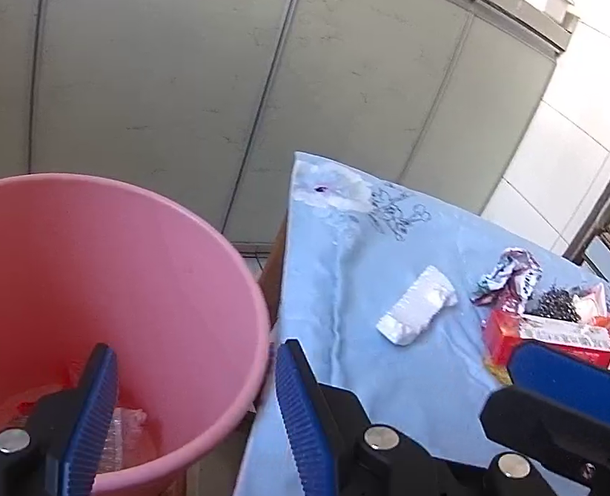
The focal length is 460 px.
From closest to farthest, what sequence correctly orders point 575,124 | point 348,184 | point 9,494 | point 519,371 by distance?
point 9,494 < point 519,371 < point 348,184 < point 575,124

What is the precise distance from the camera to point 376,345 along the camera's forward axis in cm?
28.7

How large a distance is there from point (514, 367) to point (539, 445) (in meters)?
0.048

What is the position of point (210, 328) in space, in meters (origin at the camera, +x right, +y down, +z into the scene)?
(-0.061, 0.053, 0.291)

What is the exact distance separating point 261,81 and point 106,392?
732mm

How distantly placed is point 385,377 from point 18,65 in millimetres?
659

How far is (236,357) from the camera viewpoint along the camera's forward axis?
254mm

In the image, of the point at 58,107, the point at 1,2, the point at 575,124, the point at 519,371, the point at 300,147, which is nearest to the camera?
the point at 519,371

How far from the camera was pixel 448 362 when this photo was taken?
0.986ft

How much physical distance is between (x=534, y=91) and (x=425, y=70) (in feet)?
1.287

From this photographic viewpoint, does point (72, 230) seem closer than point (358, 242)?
Yes

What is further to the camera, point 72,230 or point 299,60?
point 299,60

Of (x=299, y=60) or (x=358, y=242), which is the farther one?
(x=299, y=60)

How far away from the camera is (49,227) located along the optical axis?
285 mm

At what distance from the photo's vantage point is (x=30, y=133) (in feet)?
2.081

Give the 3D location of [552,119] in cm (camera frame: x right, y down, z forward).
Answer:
(67.0, -32.1, 104.7)

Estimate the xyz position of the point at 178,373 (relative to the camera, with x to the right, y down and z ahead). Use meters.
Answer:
(-0.092, 0.095, 0.326)

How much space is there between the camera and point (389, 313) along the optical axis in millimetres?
296

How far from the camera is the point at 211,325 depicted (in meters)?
0.290

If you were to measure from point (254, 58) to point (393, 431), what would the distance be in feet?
2.397

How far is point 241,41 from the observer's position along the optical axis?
2.260 feet

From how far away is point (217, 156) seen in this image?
820mm

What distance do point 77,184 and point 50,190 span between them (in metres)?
0.020
